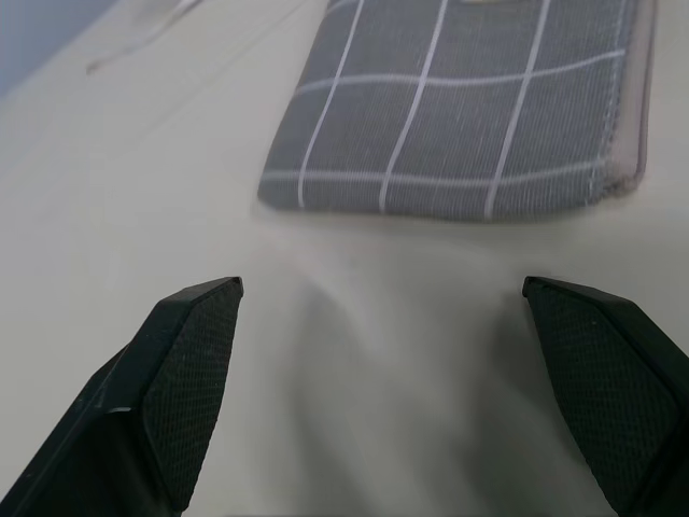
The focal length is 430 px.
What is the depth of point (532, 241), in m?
0.106
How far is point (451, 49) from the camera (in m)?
0.139
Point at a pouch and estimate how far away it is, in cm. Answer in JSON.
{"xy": [463, 107], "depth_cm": 12.9}
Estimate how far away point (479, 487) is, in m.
0.088
